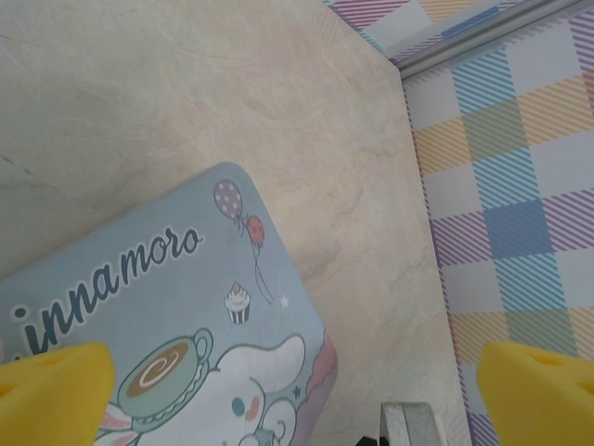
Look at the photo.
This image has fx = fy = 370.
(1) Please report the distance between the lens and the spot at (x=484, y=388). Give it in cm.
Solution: around 9.2cm
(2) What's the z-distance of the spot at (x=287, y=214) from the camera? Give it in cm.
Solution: around 31.3cm
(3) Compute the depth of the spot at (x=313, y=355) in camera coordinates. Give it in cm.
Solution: around 18.3cm
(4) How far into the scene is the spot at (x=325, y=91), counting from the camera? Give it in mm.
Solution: around 412mm
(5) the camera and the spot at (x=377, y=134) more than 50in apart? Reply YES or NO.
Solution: NO
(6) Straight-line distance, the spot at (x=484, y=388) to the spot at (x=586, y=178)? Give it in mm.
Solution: around 618mm
